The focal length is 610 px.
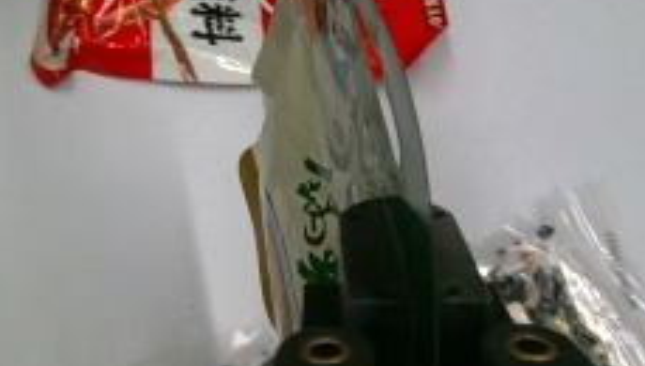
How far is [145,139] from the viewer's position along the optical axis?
12.19 inches

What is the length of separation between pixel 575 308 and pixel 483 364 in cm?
25.3

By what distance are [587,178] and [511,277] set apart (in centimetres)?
8.5

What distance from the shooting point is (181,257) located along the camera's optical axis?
0.954ft

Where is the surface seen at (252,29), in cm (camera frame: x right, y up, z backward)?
(-3.8, 8.3, -33.5)

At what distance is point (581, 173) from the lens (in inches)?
13.35

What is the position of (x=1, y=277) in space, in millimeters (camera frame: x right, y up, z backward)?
(-144, -43, -277)

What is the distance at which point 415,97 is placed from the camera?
1.118 ft

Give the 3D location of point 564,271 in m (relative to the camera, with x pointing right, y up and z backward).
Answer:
(0.122, -0.045, -0.302)

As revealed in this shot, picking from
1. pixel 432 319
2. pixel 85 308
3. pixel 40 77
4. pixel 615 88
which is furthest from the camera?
pixel 615 88

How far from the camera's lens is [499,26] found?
0.367 meters

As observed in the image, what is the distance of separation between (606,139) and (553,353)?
1.040ft

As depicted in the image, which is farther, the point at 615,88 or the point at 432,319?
the point at 615,88

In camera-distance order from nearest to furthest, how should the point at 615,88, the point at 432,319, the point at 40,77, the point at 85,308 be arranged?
1. the point at 432,319
2. the point at 85,308
3. the point at 40,77
4. the point at 615,88

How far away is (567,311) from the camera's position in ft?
0.963

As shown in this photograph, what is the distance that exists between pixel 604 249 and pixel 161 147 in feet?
0.771

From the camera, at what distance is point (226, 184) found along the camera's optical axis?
307 millimetres

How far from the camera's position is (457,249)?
0.293 ft

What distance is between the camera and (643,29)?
38.3 centimetres

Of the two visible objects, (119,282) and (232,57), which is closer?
(119,282)

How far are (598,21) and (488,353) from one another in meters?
0.368

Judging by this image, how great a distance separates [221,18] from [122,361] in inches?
7.16

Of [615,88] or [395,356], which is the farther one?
[615,88]
